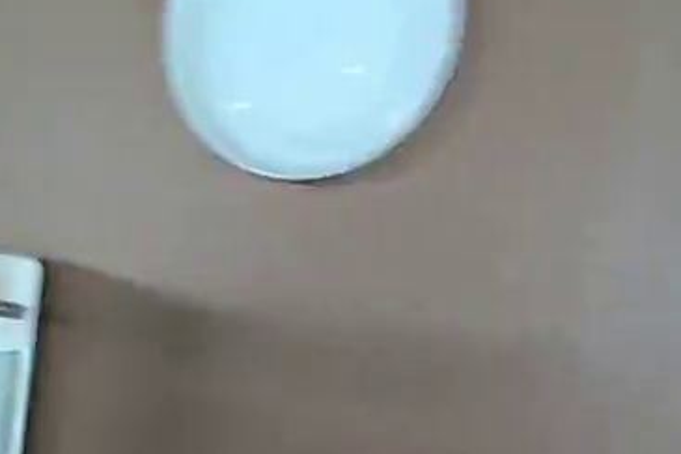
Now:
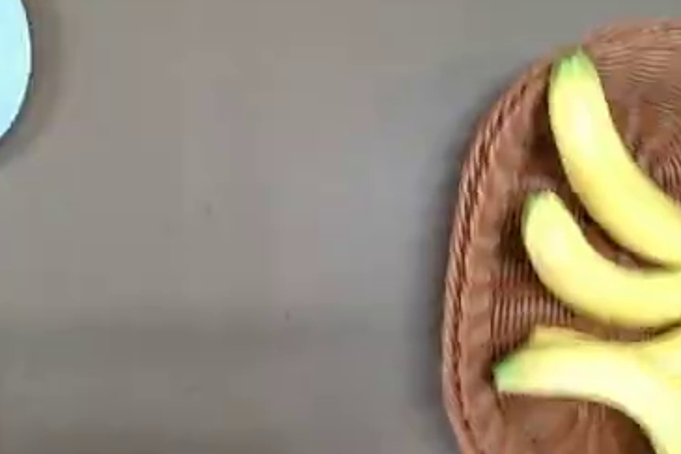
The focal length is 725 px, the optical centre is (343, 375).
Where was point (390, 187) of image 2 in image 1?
out of view
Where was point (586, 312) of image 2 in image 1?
out of view
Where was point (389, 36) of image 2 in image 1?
out of view
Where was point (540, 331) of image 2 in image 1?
out of view
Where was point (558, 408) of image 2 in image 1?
out of view
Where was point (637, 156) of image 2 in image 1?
out of view
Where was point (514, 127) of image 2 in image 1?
out of view
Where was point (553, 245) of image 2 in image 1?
out of view
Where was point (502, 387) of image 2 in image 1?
out of view
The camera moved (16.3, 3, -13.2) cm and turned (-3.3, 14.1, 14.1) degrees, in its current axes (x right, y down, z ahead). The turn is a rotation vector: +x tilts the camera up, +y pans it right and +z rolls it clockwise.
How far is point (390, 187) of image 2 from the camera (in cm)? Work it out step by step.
In image 1: out of view, so can't triangulate
Estimated depth ≈ 53.3 cm
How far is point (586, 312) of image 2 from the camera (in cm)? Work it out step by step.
In image 1: out of view, so can't triangulate
Estimated depth ≈ 49.4 cm
